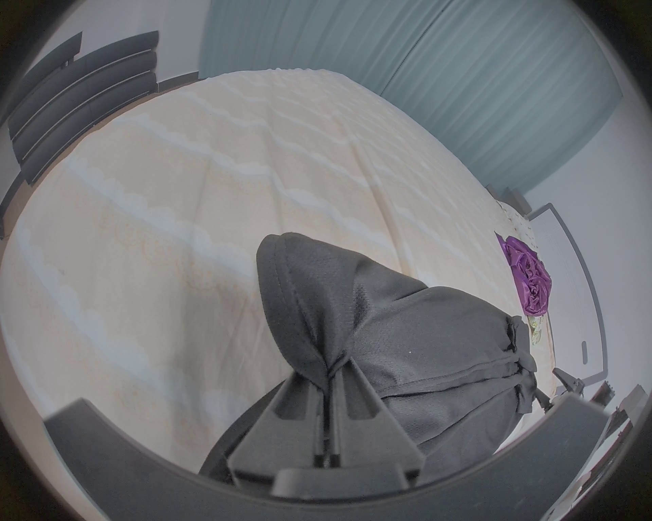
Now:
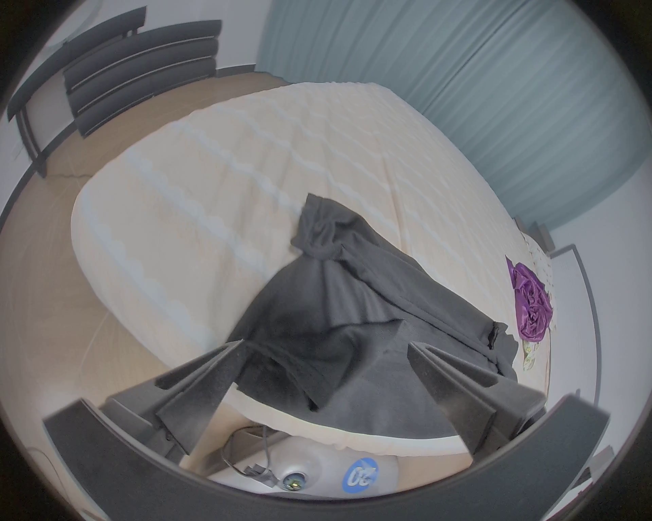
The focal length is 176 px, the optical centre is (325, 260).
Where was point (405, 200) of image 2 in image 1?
[391, 195]
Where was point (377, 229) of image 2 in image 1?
[364, 254]
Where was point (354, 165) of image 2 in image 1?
[313, 158]
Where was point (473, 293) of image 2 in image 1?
[484, 293]
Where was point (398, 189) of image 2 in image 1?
[379, 182]
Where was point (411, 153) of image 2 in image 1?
[381, 134]
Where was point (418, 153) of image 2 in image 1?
[388, 134]
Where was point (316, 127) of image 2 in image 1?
[253, 115]
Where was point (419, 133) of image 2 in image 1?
[382, 113]
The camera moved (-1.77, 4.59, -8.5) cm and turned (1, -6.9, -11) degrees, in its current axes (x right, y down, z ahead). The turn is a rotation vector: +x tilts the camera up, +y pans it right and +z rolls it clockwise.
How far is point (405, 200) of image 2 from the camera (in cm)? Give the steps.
Match in image 1: (391, 195)
Lens distortion: too large to triangulate
Depth ~ 28.4 cm
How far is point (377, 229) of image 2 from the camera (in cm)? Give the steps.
Match in image 1: (364, 254)
Lens distortion: small
Corrected for the turn = (364, 254) rotated by (-1, 6.9, 11) degrees = (387, 267)
Shift in y = 267 - 229 = 38 px
Pixels from centre = 267 - 260 = 7 px
Depth = (focal length * move down - pixels from centre * move ahead) / shift = (176 * 4.59 - 7 * (-8.5)) / 38 = (807.84 - (-59.5)) / 38 = 867.34 / 38 = 22.8 cm
